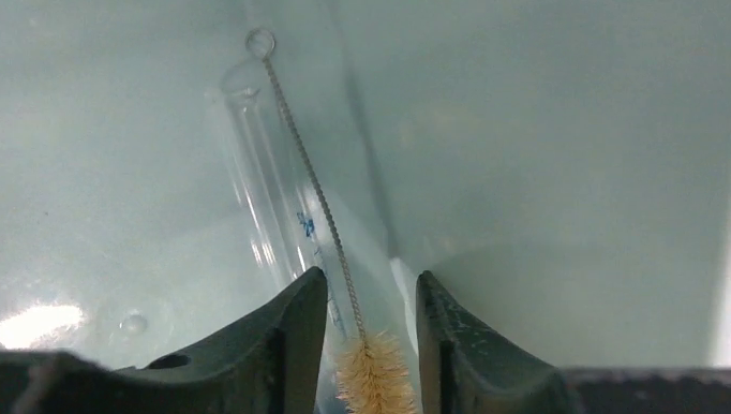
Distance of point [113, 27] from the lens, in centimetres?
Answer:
13.9
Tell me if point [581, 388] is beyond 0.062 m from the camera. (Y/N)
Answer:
N
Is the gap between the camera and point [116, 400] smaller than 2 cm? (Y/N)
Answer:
N
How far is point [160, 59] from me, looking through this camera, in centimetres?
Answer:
14.6
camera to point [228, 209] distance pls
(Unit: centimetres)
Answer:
16.8
